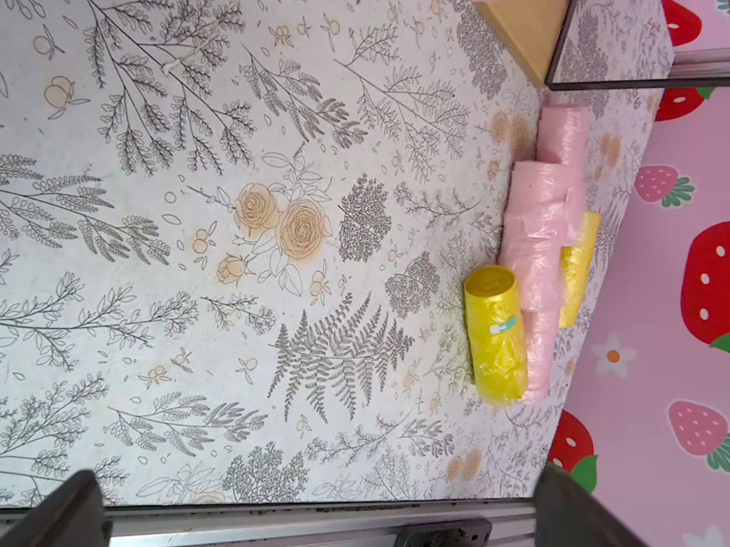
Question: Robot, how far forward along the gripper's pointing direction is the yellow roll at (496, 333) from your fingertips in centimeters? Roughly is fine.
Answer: roughly 28 centimeters

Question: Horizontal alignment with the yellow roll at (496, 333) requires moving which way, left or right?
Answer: right

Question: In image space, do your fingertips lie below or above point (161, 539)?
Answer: above

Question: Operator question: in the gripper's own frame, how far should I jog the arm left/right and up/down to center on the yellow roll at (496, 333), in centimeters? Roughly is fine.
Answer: right 16 centimeters / down 19 centimeters

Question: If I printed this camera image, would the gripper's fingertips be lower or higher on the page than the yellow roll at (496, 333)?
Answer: lower

